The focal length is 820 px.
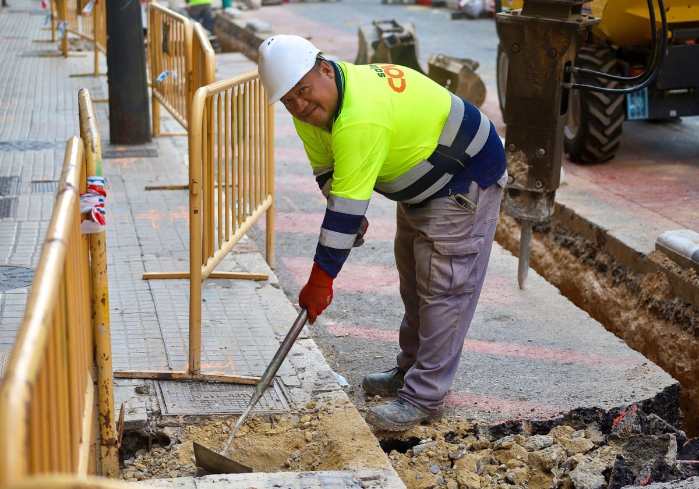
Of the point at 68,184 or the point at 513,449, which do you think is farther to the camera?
the point at 513,449

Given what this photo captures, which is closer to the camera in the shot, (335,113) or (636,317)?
(335,113)

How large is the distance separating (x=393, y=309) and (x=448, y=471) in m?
1.91

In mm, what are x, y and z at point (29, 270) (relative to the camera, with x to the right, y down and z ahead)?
(-2027, 168, 5184)

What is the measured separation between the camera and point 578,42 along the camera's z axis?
5.24 metres

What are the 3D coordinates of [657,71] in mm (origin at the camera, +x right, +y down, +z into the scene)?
(2000, -1126, 5320)

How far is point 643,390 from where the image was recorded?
4.25m

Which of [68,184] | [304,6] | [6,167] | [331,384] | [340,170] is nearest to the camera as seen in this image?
[68,184]

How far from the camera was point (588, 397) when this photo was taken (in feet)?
13.7

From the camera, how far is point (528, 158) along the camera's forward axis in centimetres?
552

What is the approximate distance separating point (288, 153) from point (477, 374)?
5188 millimetres

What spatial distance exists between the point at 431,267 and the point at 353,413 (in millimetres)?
769

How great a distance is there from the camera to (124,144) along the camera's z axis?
8602 millimetres

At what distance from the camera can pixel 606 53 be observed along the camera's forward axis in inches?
329

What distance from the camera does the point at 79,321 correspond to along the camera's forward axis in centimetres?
252

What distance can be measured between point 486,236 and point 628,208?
363 centimetres

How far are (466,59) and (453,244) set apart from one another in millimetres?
8294

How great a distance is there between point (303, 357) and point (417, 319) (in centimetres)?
65

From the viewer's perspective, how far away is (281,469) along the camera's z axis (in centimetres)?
352

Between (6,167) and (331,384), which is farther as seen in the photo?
(6,167)

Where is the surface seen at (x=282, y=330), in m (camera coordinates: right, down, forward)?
(-0.38, 0.49, 4.64)

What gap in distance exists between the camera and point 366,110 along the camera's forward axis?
128 inches

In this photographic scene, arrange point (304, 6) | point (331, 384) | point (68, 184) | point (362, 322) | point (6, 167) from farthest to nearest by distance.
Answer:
point (304, 6), point (6, 167), point (362, 322), point (331, 384), point (68, 184)
